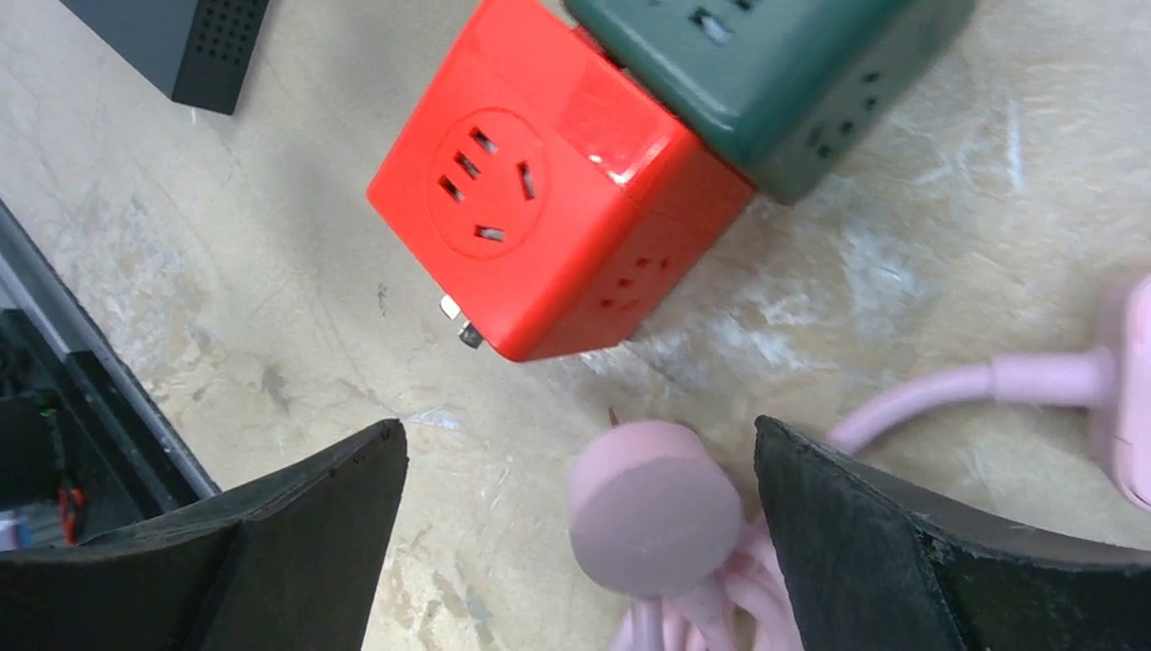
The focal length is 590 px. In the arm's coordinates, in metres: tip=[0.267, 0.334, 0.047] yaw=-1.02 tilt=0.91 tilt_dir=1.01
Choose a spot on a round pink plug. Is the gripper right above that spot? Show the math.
Round pink plug: pixel (654, 509)
Going straight down, the gripper lands at: (632, 418)
Offset right in the image ≈ 0.021 m
Offset up in the image ≈ -0.015 m
Image right, in the arm's axes = (cos(yaw), sin(yaw)) = (cos(-1.02), sin(-1.02)) = (0.523, -0.852)
Image up, in the arm's axes = (-sin(yaw), cos(yaw)) = (0.852, 0.523)
Move = offset right · image right + offset up · image up = 0.021 · (0.523, -0.852) + (-0.015) · (0.852, 0.523) = (-0.002, -0.026) m
Target = tip + move = (0.267, 0.334) + (-0.002, -0.026) = (0.265, 0.308) m
Length of the move = √((-0.002)² + (-0.026)²) = 0.026 m
Lined up (within 0.02 m)? 0.026 ≥ 0.02, so no
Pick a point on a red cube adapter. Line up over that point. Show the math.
Red cube adapter: pixel (543, 190)
Going straight down, the gripper lands at: (632, 418)
Offset right in the image ≈ 0.008 m, after correcting for the viewing angle (in raw pixels, the point is left of the landing spot)
Offset up in the image ≈ 0.056 m
Image right, in the arm's axes = (cos(yaw), sin(yaw)) = (cos(-1.02), sin(-1.02)) = (0.523, -0.852)
Image up, in the arm's axes = (-sin(yaw), cos(yaw)) = (0.852, 0.523)
Move = offset right · image right + offset up · image up = 0.008 · (0.523, -0.852) + 0.056 · (0.852, 0.523) = (0.052, 0.022) m
Target = tip + move = (0.267, 0.334) + (0.052, 0.022) = (0.319, 0.356) m
Length of the move = √(0.052² + 0.022²) = 0.056 m
Lined up before moving (within 0.02 m)? 0.056 ≥ 0.02, so no
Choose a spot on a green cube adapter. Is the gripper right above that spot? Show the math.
Green cube adapter: pixel (774, 68)
Going straight down, the gripper lands at: (632, 418)
Offset right in the image ≈ 0.053 m
Offset up in the image ≈ 0.072 m
Image right, in the arm's axes = (cos(yaw), sin(yaw)) = (cos(-1.02), sin(-1.02)) = (0.523, -0.852)
Image up, in the arm's axes = (-sin(yaw), cos(yaw)) = (0.852, 0.523)
Move = offset right · image right + offset up · image up = 0.053 · (0.523, -0.852) + 0.072 · (0.852, 0.523) = (0.089, -0.007) m
Target = tip + move = (0.267, 0.334) + (0.089, -0.007) = (0.356, 0.327) m
Length of the move = √(0.089² + (-0.007)²) = 0.089 m
Lined up (within 0.02 m)? 0.089 ≥ 0.02, so no
